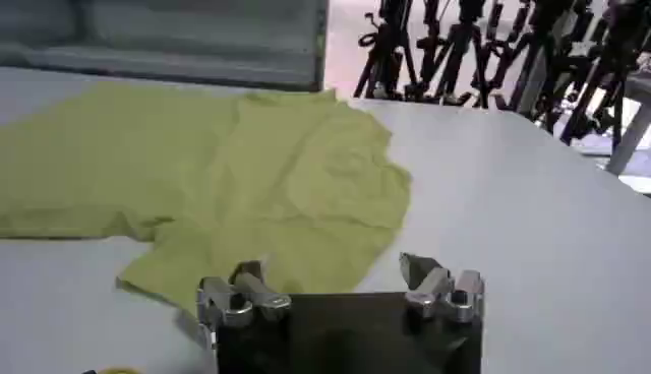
Prompt: depth from camera for the spot at pixel 271,152
Report lengths in centimetres. A rough figure will do. Don't use digits.
Response: forty-two centimetres

Prompt: does the spot at pixel 373,106 exceed 80 centimetres in distance from the camera
True or false?
Response: false

Prompt: distance from the spot at pixel 529,19 to the spot at pixel 185,66? Report lengths in centimetres. A rough figure will do. Don't use digits.
Response: one hundred twenty-five centimetres

